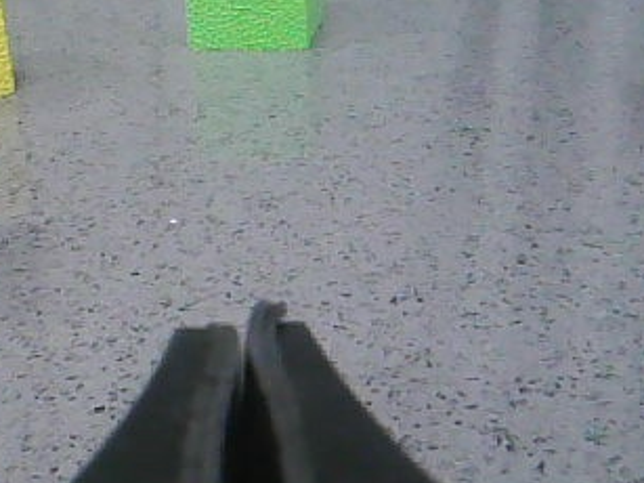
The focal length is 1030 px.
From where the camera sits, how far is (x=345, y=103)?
435mm

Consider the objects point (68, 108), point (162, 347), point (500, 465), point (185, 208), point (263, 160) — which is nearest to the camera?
point (500, 465)

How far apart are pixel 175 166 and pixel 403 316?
13.1cm

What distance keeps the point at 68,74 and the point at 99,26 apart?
0.08m

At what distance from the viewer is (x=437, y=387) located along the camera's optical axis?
10.26 inches

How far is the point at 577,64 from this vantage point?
0.47 meters

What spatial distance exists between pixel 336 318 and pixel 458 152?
12.3cm

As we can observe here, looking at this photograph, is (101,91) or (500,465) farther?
(101,91)

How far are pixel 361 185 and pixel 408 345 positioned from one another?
99 mm

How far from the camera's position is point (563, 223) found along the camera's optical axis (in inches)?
13.20

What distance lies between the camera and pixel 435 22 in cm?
53.4

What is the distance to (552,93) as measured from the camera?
43.7 cm

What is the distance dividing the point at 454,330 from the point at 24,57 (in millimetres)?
310

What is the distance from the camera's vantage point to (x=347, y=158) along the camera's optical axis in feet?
1.26

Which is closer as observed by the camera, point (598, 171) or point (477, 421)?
point (477, 421)

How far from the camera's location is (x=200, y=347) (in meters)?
0.11

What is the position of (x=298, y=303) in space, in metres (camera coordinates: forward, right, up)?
(0.295, -0.007, -0.017)

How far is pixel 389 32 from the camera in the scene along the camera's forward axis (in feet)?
1.71

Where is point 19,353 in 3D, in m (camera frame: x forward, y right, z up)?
(0.276, -0.081, -0.030)

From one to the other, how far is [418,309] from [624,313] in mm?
54

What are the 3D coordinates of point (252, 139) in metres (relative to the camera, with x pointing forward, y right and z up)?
(0.403, -0.027, 0.040)

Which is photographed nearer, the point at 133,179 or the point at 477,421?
the point at 477,421

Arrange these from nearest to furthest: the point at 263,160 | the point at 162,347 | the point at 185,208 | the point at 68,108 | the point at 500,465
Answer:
the point at 500,465
the point at 162,347
the point at 185,208
the point at 263,160
the point at 68,108
